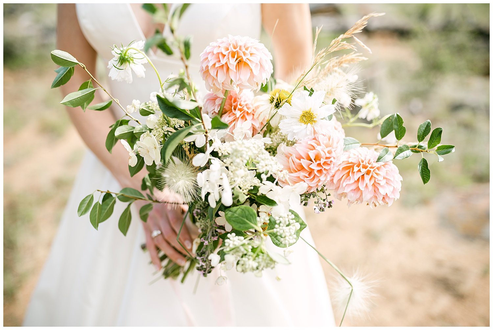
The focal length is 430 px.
How far is the bridal bouquet @ (249, 145) to pixel (332, 144)? In mm, please. Roughly is fine. roughly 106 mm
what depth is the bridal bouquet at
In mm, please. Roughly is fine. roughly 486 mm
how far is pixel (219, 110) from pixel (254, 109) in real life
In mm, please. Roughly is fine. roughly 47 mm
From where this photo was taken, how far away is pixel (219, 110)? In mm, please. Roughly is fine. roughly 549 mm
Work out how far pixel (332, 144) is from the camera's viewpoint. In mm, please. Roughly is fine. roughly 520 mm
